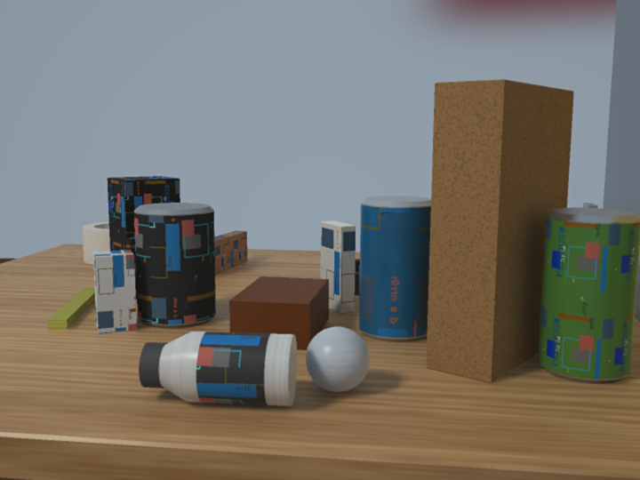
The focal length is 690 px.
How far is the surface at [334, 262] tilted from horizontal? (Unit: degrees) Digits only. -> 90
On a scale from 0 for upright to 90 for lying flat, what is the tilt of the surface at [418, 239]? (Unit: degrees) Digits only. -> 0
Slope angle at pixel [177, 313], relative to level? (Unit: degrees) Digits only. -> 90
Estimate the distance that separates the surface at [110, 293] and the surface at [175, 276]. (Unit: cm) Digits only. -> 5.9
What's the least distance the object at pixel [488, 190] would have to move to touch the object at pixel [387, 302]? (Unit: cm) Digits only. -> 3.8
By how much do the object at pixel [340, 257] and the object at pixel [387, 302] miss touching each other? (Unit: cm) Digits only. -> 4.7
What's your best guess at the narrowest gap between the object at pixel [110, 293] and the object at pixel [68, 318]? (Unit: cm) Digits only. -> 2.4
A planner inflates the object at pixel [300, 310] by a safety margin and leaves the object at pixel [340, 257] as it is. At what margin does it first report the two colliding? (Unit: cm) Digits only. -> 2.4
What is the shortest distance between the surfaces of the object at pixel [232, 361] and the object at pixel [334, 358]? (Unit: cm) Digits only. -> 0.6
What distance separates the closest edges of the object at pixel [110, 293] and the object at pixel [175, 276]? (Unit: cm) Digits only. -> 0.4
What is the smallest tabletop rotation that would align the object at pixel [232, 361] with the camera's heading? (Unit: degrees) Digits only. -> 85
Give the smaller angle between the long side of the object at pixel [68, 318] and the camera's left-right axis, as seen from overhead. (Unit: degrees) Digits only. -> 85
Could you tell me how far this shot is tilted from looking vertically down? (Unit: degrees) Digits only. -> 82
